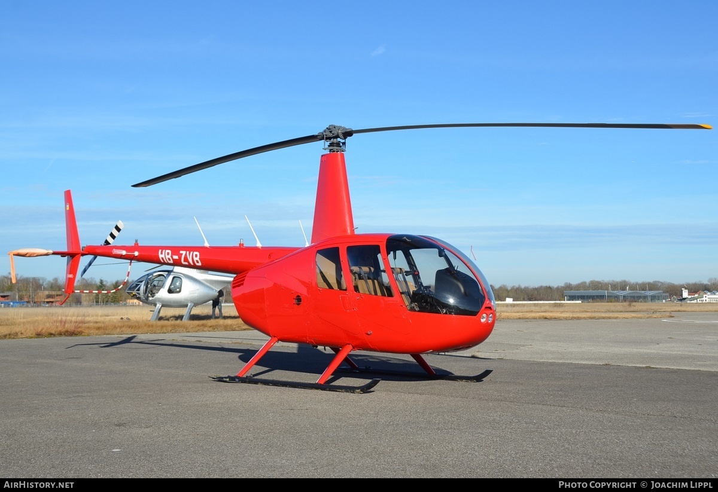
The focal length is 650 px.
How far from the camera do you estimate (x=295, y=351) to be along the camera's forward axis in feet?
58.0

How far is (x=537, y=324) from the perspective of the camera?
1286 inches

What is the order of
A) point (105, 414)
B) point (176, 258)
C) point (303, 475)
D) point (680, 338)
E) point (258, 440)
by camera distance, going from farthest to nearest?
point (680, 338), point (176, 258), point (105, 414), point (258, 440), point (303, 475)

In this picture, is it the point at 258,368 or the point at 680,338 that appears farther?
the point at 680,338

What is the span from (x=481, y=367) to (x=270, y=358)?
197 inches

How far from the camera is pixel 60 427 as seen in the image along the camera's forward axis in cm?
725

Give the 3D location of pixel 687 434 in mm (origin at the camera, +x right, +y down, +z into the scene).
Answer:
(3447, 1982, 6797)

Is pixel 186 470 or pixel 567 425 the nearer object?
pixel 186 470

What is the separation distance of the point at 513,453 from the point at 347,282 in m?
4.98

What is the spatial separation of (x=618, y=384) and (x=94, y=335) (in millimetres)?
18681

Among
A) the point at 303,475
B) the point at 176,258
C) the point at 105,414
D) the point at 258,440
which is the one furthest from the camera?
the point at 176,258

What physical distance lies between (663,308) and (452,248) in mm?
74526

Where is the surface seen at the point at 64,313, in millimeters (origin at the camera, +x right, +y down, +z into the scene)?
(-21732, 4996, 47906)

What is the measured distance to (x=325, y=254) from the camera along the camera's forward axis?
10.8 m

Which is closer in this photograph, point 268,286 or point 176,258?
point 268,286

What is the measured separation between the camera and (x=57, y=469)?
5375mm

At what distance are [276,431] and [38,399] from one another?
434 centimetres

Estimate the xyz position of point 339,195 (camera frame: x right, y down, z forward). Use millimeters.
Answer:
(-356, -920, 11867)

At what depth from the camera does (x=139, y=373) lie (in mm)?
12328

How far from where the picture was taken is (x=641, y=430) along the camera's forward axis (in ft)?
23.0

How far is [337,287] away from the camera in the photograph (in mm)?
10633

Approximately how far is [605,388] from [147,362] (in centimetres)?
942

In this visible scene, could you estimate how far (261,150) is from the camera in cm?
1112
